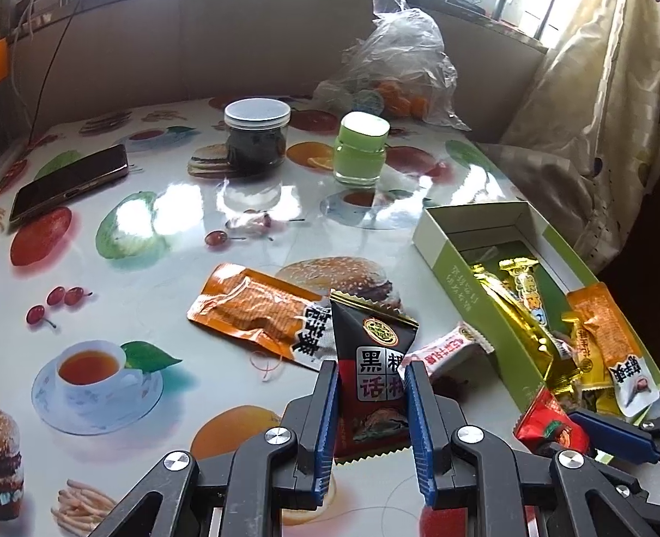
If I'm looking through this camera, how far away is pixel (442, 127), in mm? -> ~502 millimeters
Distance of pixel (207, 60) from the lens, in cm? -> ~46 centimeters
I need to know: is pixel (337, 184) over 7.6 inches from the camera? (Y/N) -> Y
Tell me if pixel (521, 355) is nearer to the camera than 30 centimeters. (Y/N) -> Y
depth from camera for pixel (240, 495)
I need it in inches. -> ~2 inches
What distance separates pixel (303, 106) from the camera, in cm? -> ~48 centimeters
